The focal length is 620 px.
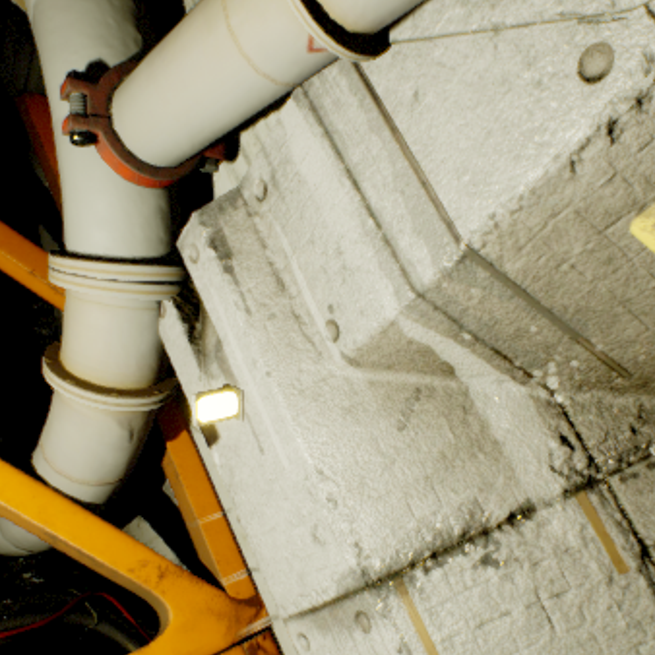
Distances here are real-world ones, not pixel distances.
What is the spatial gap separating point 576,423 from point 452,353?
451 millimetres

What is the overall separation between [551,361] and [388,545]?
801 mm

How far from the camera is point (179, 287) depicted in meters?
2.84

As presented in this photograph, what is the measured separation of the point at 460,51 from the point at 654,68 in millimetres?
512

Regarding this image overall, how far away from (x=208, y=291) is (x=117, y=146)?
67 cm

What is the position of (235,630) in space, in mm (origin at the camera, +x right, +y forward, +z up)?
(-491, 3128, -1624)

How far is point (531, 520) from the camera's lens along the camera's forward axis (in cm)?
192

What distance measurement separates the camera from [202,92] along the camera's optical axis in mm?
2153

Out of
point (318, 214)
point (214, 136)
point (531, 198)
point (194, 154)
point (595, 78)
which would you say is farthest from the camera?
point (194, 154)

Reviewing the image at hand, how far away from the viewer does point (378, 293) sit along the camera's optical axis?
6.61 feet

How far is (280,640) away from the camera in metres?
3.22

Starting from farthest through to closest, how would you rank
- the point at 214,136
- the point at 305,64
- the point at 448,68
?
the point at 214,136 > the point at 305,64 > the point at 448,68

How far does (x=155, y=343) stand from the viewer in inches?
114

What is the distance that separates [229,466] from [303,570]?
1.83 feet

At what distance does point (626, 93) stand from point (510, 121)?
28 centimetres

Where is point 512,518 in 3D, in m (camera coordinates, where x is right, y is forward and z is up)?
(0.60, 1.94, -0.62)

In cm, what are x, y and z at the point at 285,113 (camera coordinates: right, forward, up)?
(-14, 226, 72)

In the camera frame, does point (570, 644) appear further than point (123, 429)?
No

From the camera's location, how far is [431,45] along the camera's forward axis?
1.78 m

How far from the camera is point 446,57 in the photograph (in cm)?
175

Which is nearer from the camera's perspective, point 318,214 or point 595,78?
point 595,78

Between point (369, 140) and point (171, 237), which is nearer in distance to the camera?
point (369, 140)

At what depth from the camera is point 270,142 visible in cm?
234
